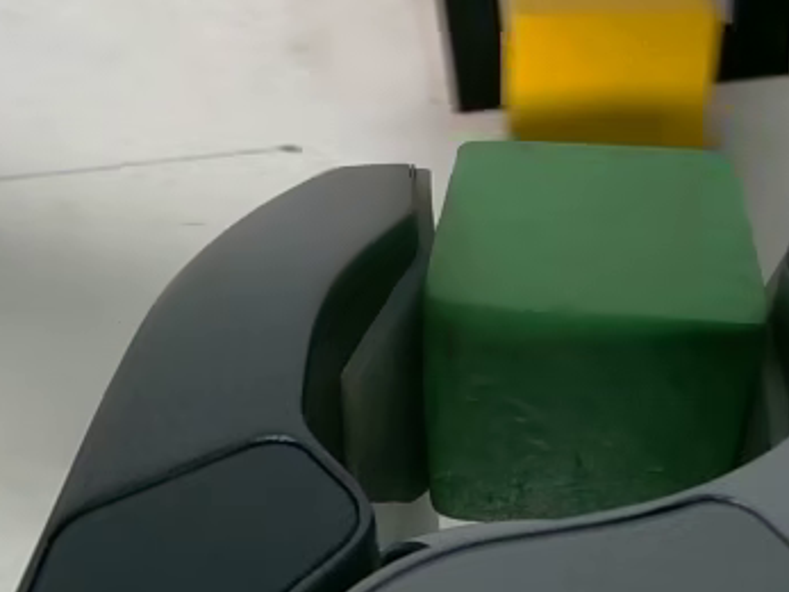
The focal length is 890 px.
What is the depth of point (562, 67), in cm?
17.5
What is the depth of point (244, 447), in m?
0.076
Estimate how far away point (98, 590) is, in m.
0.066
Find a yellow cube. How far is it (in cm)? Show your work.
Position in the image: (610, 48)
Edges: (505, 47), (716, 56)
Apparent size = sqrt((716 - 505)^2 + (56 - 47)^2) = 211 px
Actual size ≈ 4.1 cm
Distance from the camera = focal length * actual size / apparent size = 890 * 4.1 / 211 = 17.3 cm
